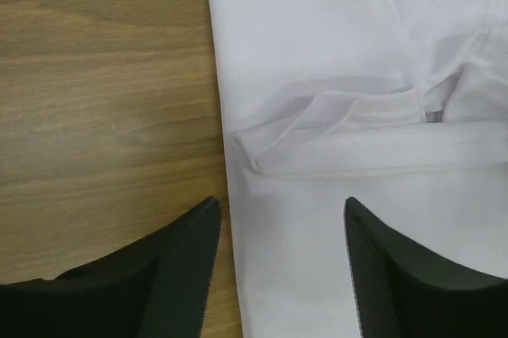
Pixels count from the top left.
jaw tips to the white shirt at (368,44) forward along the tool axis	9.8 centimetres.
the white shirt at (368,44) left/right from fingers	Right 4.7 centimetres.
